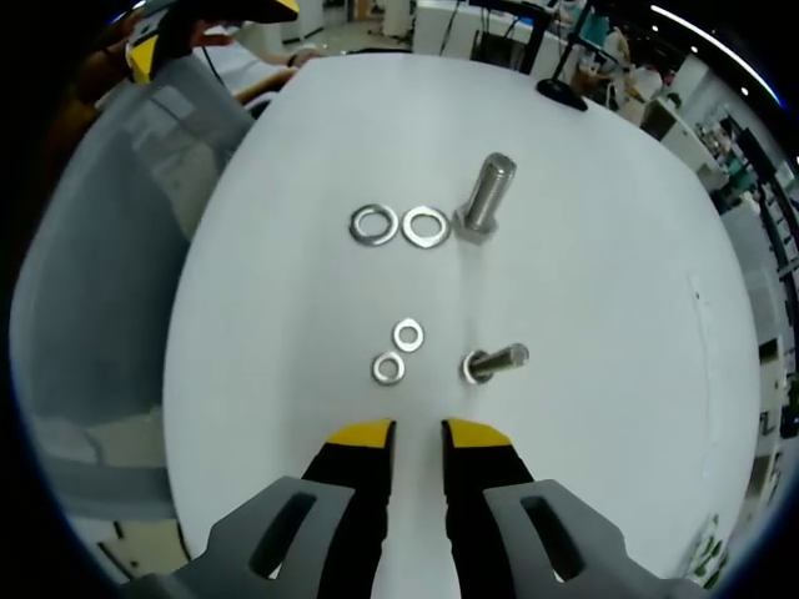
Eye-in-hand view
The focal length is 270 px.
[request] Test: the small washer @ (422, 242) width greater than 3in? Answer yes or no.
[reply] no
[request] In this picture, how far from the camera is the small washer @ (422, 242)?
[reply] approximately 17.7cm
